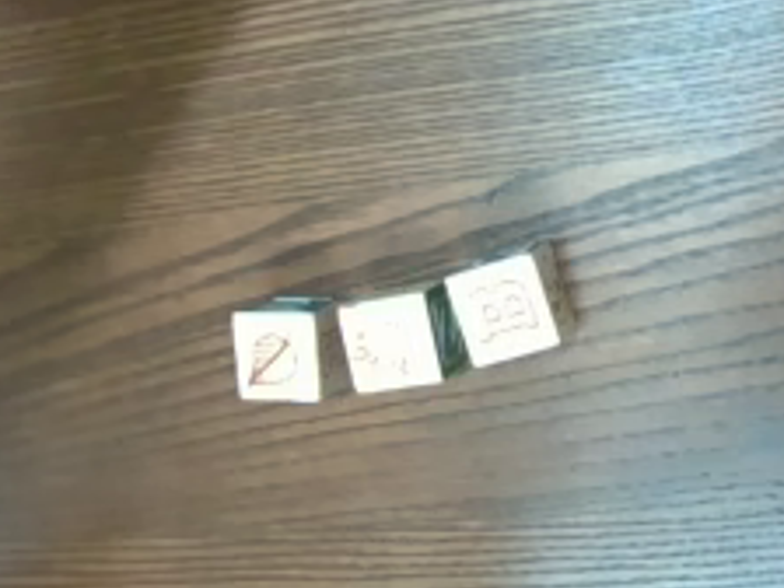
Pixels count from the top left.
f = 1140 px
### Estimate depth: the block near (509, 299).
353 mm

### Any idea how wide the block near (509, 299) is?
34 mm

